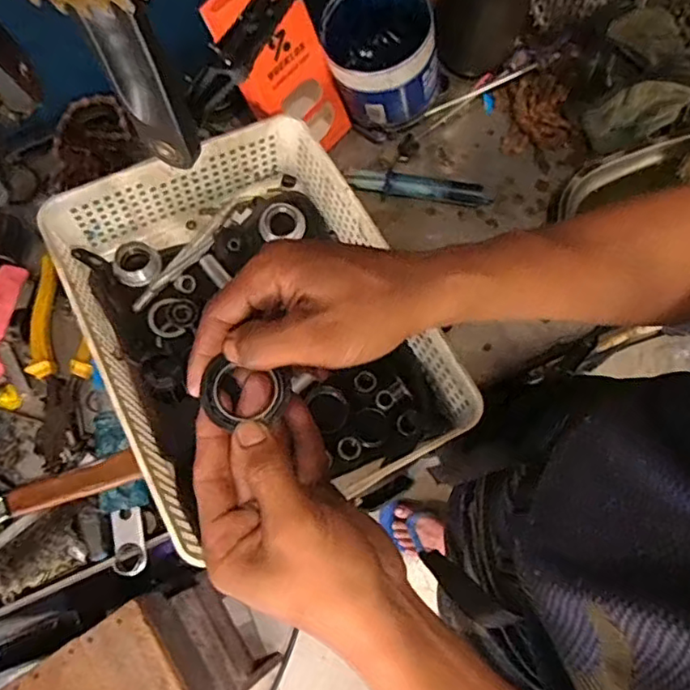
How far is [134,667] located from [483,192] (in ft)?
2.83

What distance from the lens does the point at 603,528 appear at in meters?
0.34

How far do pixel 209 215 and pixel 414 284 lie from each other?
0.35 m

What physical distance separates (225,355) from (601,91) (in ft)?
1.59

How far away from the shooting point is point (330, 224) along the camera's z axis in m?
0.58

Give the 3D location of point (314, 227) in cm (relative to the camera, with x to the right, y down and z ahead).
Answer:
(-2.9, -11.4, 58.4)

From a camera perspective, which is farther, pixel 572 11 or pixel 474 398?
pixel 572 11

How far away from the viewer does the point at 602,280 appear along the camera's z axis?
345 millimetres

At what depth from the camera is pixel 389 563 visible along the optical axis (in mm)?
320

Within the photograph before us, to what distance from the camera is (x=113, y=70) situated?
29.4cm

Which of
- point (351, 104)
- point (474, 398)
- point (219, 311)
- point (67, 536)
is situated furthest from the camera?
point (351, 104)

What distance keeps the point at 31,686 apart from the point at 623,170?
1.08 meters

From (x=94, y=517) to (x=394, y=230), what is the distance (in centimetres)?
38.2

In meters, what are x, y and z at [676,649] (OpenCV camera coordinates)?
(0.136, 0.125, 0.247)

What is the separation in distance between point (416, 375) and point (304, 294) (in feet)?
0.76

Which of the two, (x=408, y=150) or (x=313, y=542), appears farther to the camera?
(x=408, y=150)

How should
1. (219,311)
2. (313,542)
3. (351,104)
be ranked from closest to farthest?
(313,542) → (219,311) → (351,104)

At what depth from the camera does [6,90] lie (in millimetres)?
267

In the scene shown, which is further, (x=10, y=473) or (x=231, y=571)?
(x=10, y=473)

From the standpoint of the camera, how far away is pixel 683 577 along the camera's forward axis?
0.874 ft

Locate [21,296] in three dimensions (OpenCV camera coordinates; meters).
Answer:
(-0.313, -0.047, 0.582)

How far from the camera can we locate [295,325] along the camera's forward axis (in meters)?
0.30

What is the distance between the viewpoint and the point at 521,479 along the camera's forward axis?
0.45 meters
